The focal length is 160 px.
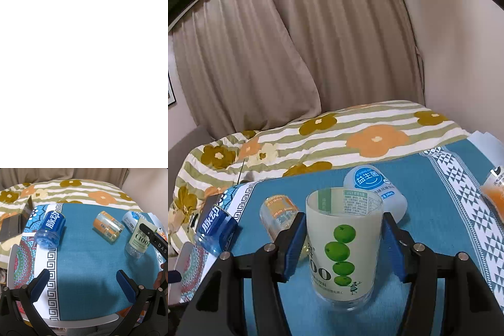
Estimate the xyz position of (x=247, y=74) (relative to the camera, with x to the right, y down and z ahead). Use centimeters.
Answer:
(-78.0, -82.8, 104.8)

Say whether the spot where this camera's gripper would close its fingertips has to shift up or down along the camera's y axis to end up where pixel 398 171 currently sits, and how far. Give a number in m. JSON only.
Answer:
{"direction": "up", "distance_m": 0.038}

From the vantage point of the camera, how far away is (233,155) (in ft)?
3.553

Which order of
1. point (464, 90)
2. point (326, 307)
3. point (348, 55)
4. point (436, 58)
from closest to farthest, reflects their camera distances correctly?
point (326, 307)
point (464, 90)
point (436, 58)
point (348, 55)

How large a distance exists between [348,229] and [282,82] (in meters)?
1.328

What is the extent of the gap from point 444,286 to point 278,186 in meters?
0.345

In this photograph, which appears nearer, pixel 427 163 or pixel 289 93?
pixel 427 163

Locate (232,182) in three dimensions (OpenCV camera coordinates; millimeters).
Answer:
(-625, 76, 807)

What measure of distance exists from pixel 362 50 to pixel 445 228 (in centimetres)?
134.9

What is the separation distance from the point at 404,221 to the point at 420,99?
134.2 centimetres

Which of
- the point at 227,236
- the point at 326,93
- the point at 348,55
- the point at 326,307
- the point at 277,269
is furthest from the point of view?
the point at 326,93

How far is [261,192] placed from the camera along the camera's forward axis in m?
0.327

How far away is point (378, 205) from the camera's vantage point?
0.352 ft

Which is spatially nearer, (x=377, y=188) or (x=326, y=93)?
(x=377, y=188)

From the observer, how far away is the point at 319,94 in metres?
1.258

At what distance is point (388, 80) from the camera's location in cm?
117.6

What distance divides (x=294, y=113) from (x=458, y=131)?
120.4cm

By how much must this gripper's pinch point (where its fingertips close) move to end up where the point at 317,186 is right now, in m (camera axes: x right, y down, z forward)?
(-0.041, -0.009, 0.170)

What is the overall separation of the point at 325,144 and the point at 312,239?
0.727 meters

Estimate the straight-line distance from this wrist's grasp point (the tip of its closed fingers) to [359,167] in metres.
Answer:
0.096

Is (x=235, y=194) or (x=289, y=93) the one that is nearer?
(x=235, y=194)

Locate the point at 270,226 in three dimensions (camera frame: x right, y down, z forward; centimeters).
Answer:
(-8.2, 7.1, 17.6)

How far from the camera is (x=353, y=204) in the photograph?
0.124 m

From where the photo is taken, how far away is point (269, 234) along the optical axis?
0.584ft

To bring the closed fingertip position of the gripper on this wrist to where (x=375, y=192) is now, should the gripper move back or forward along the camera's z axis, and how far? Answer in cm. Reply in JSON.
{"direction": "forward", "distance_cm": 4.4}

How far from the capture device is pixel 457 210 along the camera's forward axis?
174 mm

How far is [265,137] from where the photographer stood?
110.0 cm
